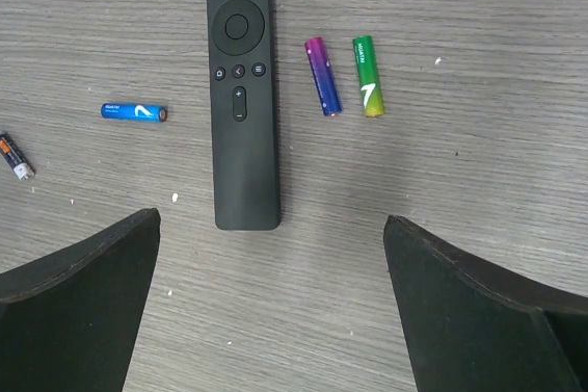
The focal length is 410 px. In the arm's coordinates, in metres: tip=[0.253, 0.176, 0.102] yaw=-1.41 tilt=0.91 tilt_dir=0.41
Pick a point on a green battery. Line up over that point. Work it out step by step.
Green battery: at (367, 76)
Going straight down, the gripper lands at: (318, 203)
Gap right in the picture ≈ 0.027 m
Gap up in the picture ≈ 0.069 m
Picture right, in the arm's axes = (cos(yaw), sin(yaw)) = (cos(-1.41), sin(-1.41)) = (0.160, -0.987)
Picture up, in the arm's axes = (-sin(yaw), cos(yaw)) = (0.987, 0.160)
Move = gap right × picture right + gap up × picture up = 0.027 × (0.160, -0.987) + 0.069 × (0.987, 0.160) = (0.072, -0.016) m
New position = tip + move = (0.253, 0.176) + (0.072, -0.016) = (0.325, 0.160) m
Distance to move = √(0.072² + (-0.016)²) = 0.074 m
Lined up already (within 0.02 m)? 0.074 ≥ 0.02, so no
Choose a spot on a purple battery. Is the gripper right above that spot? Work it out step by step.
Purple battery: at (323, 76)
Going straight down, the gripper lands at: (318, 203)
Gap right in the picture ≈ 0.004 m
Gap up in the picture ≈ 0.070 m
Picture right, in the arm's axes = (cos(yaw), sin(yaw)) = (cos(-1.41), sin(-1.41)) = (0.160, -0.987)
Picture up, in the arm's axes = (-sin(yaw), cos(yaw)) = (0.987, 0.160)
Move = gap right × picture right + gap up × picture up = 0.004 × (0.160, -0.987) + 0.070 × (0.987, 0.160) = (0.070, 0.007) m
New position = tip + move = (0.253, 0.176) + (0.070, 0.007) = (0.323, 0.183) m
Distance to move = √(0.070² + 0.007²) = 0.070 m
Lined up (within 0.02 m)? 0.070 ≥ 0.02, so no
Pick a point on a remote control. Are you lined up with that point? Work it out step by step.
Remote control: at (243, 100)
Going straight down, the gripper lands at: (318, 203)
Gap right in the picture ≈ -0.039 m
Gap up in the picture ≈ 0.058 m
Picture right, in the arm's axes = (cos(yaw), sin(yaw)) = (cos(-1.41), sin(-1.41)) = (0.160, -0.987)
Picture up, in the arm's axes = (-sin(yaw), cos(yaw)) = (0.987, 0.160)
Move = gap right × picture right + gap up × picture up = -0.039 × (0.160, -0.987) + 0.058 × (0.987, 0.160) = (0.051, 0.048) m
New position = tip + move = (0.253, 0.176) + (0.051, 0.048) = (0.304, 0.224) m
Distance to move = √(0.051² + 0.048²) = 0.070 m
Lined up (within 0.02 m)? 0.070 ≥ 0.02, so no
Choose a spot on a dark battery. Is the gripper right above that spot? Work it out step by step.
Dark battery: at (11, 155)
Going straight down, the gripper lands at: (318, 203)
Gap right in the picture ≈ -0.215 m
Gap up in the picture ≈ 0.028 m
Picture right, in the arm's axes = (cos(yaw), sin(yaw)) = (cos(-1.41), sin(-1.41)) = (0.160, -0.987)
Picture up, in the arm's axes = (-sin(yaw), cos(yaw)) = (0.987, 0.160)
Move = gap right × picture right + gap up × picture up = -0.215 × (0.160, -0.987) + 0.028 × (0.987, 0.160) = (-0.007, 0.217) m
New position = tip + move = (0.253, 0.176) + (-0.007, 0.217) = (0.246, 0.393) m
Distance to move = √((-0.007)² + 0.217²) = 0.217 m
Lined up (within 0.02 m)? 0.217 ≥ 0.02, so no
